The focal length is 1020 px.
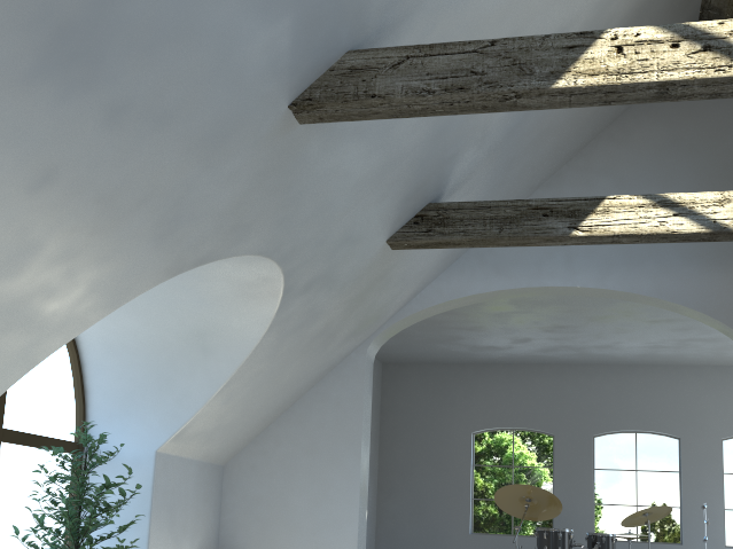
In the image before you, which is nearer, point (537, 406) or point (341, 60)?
point (341, 60)

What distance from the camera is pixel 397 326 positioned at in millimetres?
7362

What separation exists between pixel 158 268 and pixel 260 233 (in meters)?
0.61

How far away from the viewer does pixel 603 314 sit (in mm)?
9380

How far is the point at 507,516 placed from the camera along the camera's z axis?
11.9 metres

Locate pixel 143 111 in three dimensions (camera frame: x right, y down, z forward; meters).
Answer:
(-0.79, -0.58, 3.62)

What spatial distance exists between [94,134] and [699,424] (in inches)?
376

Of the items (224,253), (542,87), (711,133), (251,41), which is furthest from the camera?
(711,133)

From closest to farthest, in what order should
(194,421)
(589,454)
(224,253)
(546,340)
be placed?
(224,253)
(194,421)
(546,340)
(589,454)

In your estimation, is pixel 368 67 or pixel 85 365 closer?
pixel 368 67

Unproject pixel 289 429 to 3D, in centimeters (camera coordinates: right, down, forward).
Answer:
(-55, 111, 724)

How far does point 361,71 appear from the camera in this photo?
4.20 metres

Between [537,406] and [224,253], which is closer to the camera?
[224,253]

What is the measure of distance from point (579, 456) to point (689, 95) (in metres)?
8.31

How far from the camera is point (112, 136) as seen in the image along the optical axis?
3.60 metres

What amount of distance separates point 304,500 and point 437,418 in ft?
17.4

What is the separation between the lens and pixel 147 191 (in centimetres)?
401

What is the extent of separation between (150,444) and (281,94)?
2892 mm

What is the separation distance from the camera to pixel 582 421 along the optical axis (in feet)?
38.8

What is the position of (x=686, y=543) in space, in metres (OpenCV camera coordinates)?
(3.52, 2.97, 11.26)

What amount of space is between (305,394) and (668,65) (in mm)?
4063

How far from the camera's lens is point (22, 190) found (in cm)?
348

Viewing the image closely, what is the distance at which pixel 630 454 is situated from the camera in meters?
11.7
